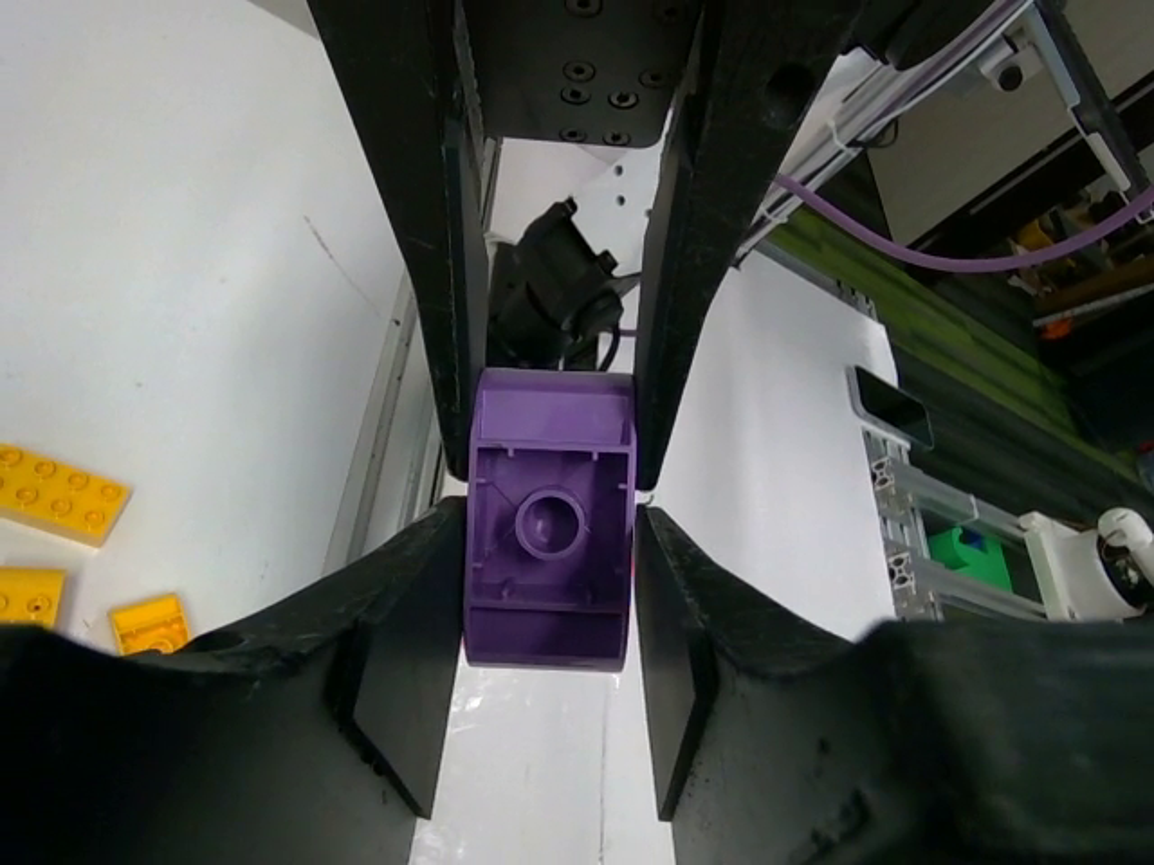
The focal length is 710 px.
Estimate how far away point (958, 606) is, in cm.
79.4
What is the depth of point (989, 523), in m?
0.881
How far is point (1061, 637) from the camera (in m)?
0.033
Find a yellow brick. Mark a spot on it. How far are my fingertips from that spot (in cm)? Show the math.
Where the fingertips would meet: pixel (548, 518), depth ~ 14.9 cm
Yellow brick: pixel (54, 496), depth ~ 36.5 cm
Ahead = object depth - fingertip depth = 36.5 - 14.9 = 21.6 cm
Right of the fingertips ~ -26.6 cm
Down from the fingertips ~ 1.3 cm
Distance = sqrt(ahead**2 + right**2 + down**2) = sqrt(21.6**2 + (-26.6)**2 + 1.3**2) = 34.3 cm
